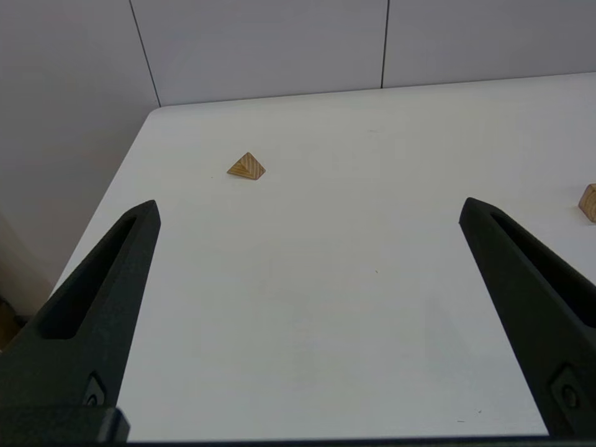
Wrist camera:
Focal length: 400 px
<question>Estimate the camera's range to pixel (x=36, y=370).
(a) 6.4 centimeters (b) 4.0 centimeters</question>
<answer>a</answer>
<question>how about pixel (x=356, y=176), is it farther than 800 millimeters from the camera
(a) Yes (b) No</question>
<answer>b</answer>
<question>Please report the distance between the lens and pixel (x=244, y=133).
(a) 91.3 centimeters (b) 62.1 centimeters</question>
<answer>b</answer>
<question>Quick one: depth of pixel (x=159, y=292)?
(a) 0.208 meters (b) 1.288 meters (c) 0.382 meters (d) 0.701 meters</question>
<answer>c</answer>
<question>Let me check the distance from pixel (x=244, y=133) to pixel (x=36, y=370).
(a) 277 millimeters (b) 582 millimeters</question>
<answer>b</answer>
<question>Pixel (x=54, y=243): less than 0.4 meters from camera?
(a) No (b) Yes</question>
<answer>a</answer>
